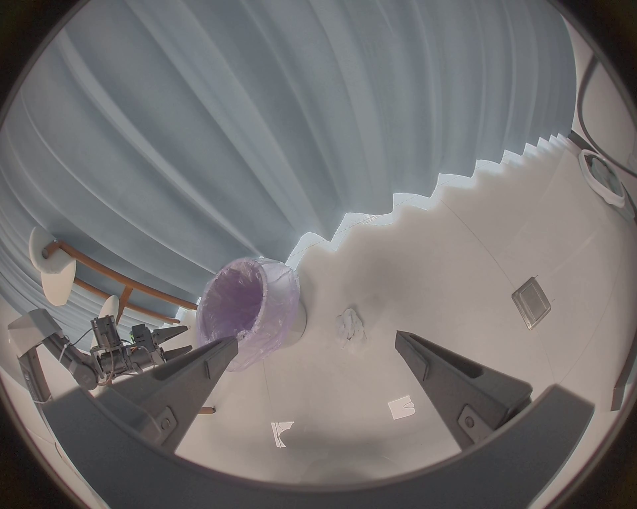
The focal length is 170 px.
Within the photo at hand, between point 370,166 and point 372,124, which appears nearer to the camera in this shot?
point 372,124

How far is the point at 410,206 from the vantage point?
0.584 m

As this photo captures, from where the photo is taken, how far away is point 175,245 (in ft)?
1.412

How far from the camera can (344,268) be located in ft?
1.874

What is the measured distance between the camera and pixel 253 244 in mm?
508

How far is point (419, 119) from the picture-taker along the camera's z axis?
0.332 meters

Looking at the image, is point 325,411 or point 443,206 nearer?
point 325,411

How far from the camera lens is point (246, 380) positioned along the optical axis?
0.497 metres

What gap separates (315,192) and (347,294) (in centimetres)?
31.9

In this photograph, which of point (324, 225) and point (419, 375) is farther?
point (324, 225)

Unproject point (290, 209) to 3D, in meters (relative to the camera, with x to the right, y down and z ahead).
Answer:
(-0.090, -0.150, 0.556)

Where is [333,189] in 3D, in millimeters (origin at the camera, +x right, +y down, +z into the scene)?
(50, -213, 532)

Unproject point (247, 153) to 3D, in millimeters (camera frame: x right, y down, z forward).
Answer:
(-177, -256, 376)

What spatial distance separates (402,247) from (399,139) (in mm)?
329

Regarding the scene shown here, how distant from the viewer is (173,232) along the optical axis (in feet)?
1.352

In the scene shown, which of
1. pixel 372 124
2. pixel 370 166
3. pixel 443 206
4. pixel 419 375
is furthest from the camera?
pixel 443 206

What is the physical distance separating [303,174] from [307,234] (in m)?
0.310

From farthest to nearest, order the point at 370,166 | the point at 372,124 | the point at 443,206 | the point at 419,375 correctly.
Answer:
the point at 443,206
the point at 370,166
the point at 372,124
the point at 419,375

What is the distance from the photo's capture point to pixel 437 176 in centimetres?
49.6

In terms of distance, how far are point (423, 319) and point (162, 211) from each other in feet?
2.548

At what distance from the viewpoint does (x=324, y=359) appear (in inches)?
17.70

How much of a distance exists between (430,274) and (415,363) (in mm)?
465

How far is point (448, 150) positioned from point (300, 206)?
561 mm
